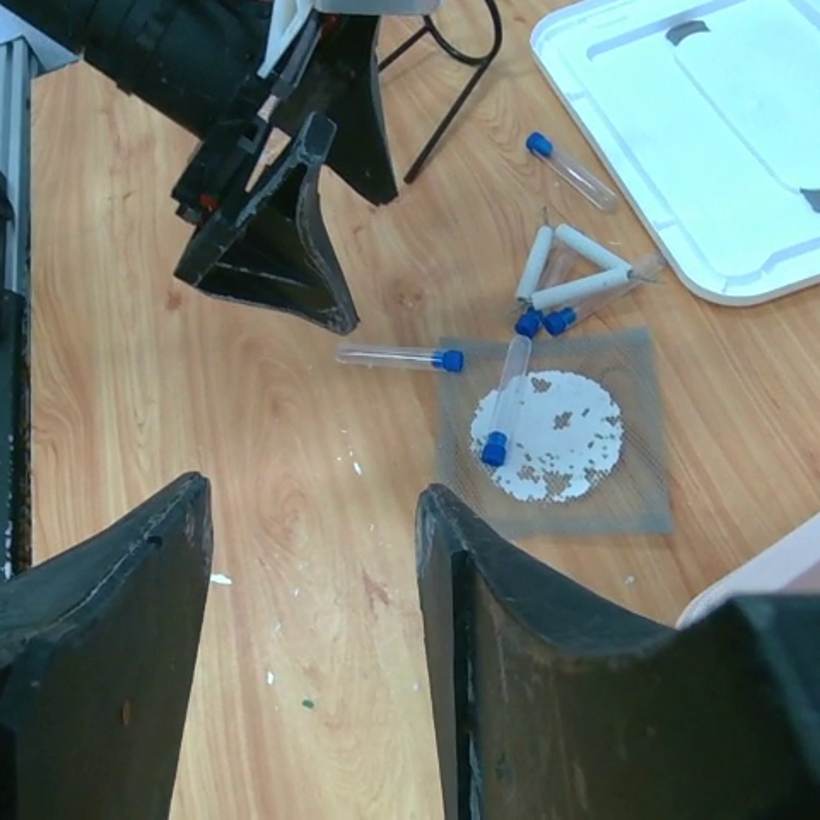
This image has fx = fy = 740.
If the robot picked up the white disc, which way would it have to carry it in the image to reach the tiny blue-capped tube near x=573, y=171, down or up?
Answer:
up
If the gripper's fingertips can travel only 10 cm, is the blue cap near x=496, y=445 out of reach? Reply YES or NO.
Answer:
YES
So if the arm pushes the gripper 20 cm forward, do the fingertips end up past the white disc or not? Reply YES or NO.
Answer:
YES
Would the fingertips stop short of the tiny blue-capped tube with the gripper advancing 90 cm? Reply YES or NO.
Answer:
NO
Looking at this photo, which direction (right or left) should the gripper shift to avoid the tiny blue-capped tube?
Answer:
left
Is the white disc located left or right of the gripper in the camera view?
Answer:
right
